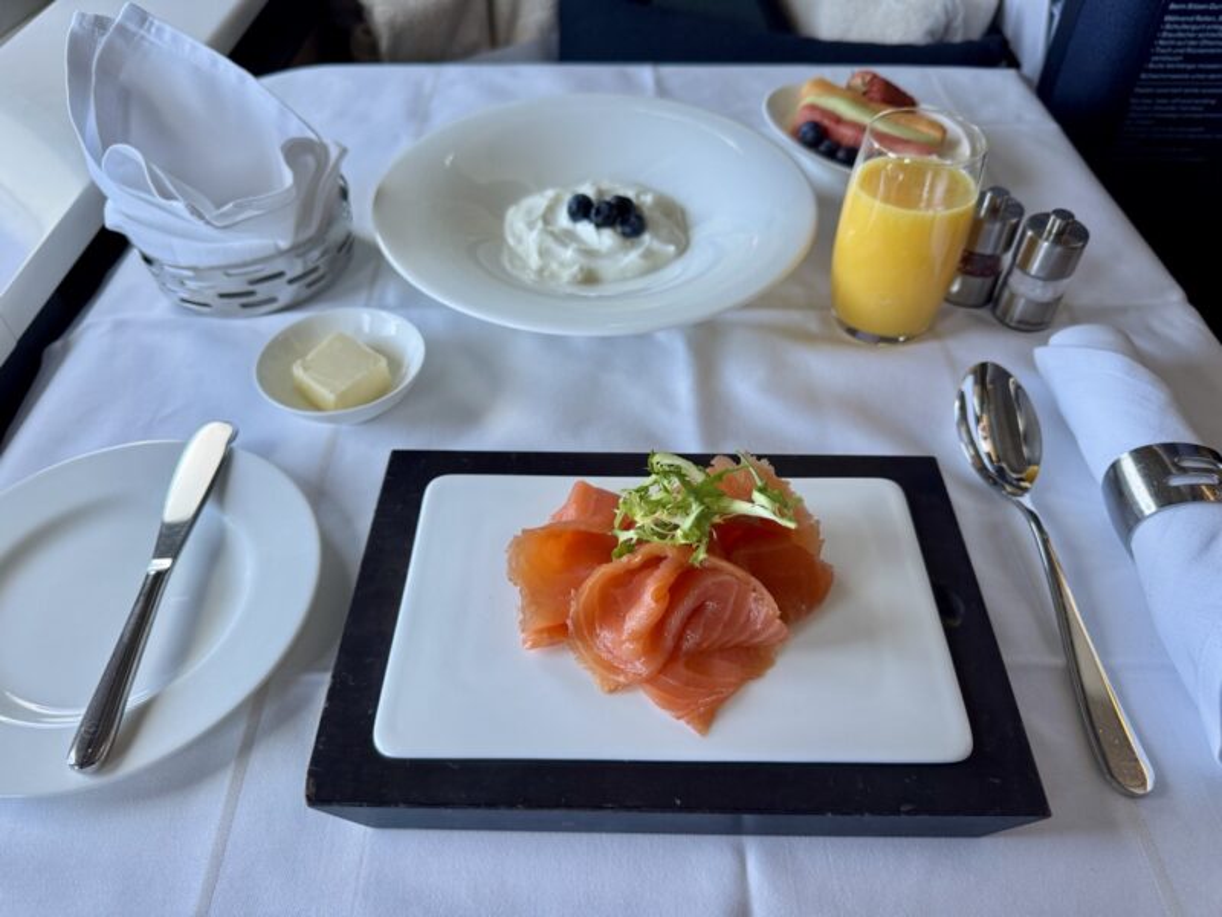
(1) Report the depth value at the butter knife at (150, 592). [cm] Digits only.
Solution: 38.0
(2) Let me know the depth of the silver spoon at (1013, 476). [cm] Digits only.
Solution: 44.2
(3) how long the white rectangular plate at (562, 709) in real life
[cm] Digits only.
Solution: 18.6
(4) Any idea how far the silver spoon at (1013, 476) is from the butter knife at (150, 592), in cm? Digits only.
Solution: 33.9
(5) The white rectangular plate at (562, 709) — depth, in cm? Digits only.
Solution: 34.6
